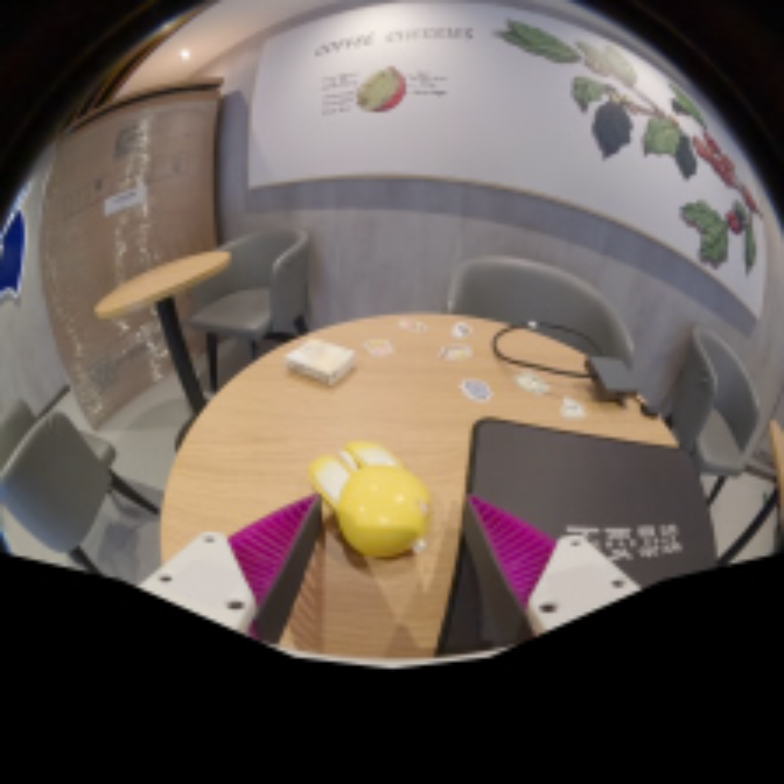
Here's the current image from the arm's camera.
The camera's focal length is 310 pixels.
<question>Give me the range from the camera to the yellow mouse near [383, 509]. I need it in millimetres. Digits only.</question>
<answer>164</answer>
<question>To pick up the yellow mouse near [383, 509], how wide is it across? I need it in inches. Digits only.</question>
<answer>2.1</answer>
